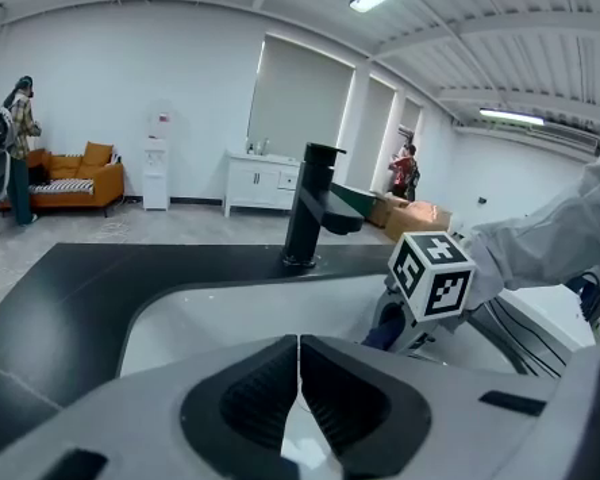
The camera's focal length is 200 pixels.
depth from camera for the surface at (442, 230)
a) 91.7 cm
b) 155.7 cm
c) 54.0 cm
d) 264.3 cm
d

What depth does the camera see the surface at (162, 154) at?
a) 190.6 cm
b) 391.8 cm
a

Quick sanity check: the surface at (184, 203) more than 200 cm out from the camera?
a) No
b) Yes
b

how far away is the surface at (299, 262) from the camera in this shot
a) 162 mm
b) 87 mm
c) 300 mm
c

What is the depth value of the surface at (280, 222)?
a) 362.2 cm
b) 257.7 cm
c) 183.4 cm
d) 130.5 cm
b

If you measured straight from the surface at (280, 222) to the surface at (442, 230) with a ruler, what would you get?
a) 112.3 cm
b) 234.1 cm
b

